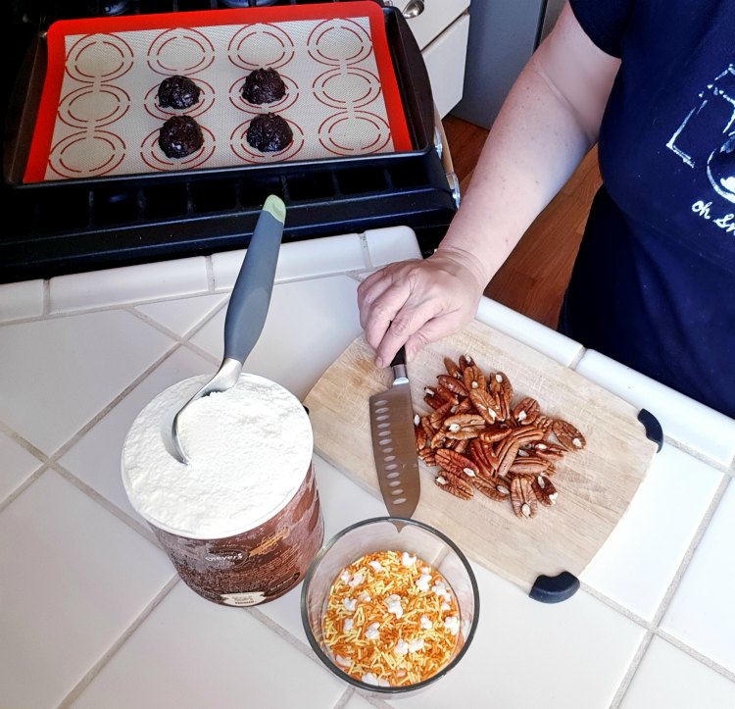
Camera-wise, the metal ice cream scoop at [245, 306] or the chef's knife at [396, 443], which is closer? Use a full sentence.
Checking the metal ice cream scoop at [245, 306] against the chef's knife at [396, 443], the one with less depth is the metal ice cream scoop.
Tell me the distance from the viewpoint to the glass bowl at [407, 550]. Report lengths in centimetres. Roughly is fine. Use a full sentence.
From the viewpoint of this photo, the glass bowl at [407, 550] is 80cm away.
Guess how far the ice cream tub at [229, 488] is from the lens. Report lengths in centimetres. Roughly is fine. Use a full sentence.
The distance from the camera to the ice cream tub at [229, 488] is 67cm.
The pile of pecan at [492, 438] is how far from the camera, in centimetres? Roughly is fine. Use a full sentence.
The pile of pecan at [492, 438] is at a depth of 87cm.
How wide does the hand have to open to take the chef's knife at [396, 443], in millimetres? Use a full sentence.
The width of the chef's knife at [396, 443] is 33mm.
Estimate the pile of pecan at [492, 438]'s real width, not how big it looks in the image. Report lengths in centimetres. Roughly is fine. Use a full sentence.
The breadth of the pile of pecan at [492, 438] is about 14cm.
